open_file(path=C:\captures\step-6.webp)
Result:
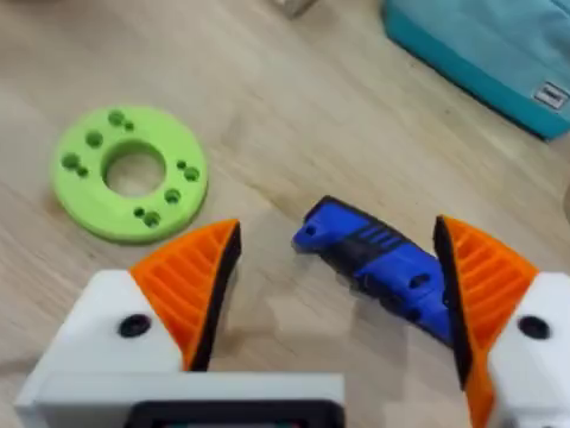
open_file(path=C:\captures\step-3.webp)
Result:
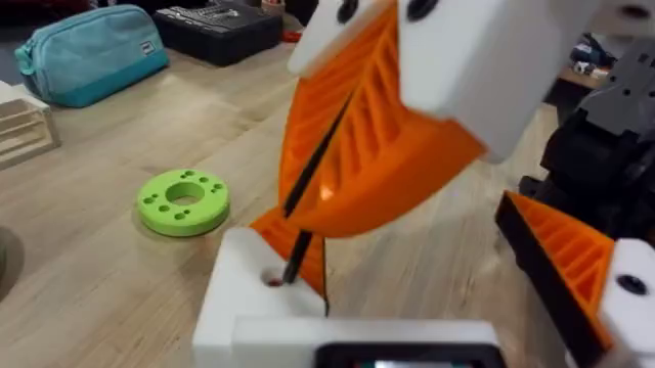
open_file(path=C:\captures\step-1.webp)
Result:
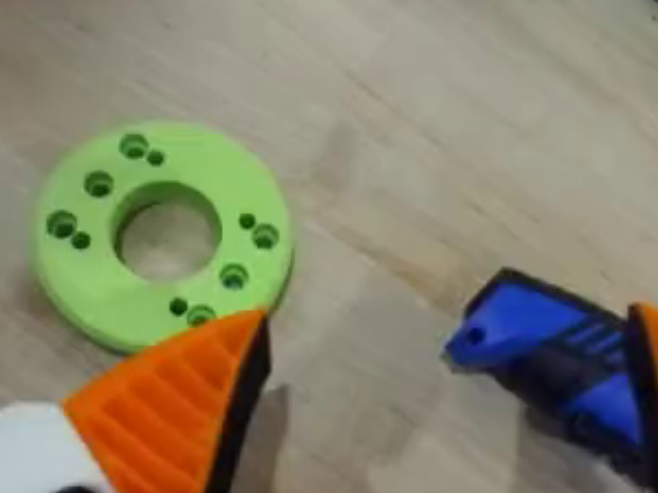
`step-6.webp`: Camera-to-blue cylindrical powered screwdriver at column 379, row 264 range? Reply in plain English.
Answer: 29cm or so.
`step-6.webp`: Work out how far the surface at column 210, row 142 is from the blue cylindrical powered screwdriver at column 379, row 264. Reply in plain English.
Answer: They're about 15cm apart.
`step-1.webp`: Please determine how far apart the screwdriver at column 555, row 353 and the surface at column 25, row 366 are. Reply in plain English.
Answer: Around 19cm, point to point.
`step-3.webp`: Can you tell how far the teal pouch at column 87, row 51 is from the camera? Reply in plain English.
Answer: Depth: 51cm.
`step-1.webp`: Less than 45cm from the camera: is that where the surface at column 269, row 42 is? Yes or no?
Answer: yes
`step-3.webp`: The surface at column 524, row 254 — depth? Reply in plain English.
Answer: I'd estimate 12cm.
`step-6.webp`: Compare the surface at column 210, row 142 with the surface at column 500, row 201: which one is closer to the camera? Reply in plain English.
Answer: The surface at column 210, row 142 is closest.
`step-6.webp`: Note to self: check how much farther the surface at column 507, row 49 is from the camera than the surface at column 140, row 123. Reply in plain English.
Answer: Roughly 7cm.
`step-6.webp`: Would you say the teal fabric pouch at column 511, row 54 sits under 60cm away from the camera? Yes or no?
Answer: yes
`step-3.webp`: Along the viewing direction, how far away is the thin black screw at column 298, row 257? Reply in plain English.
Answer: It's 13cm away.
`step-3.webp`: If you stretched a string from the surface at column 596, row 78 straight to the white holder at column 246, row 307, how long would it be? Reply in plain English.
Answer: Roughly 222cm.
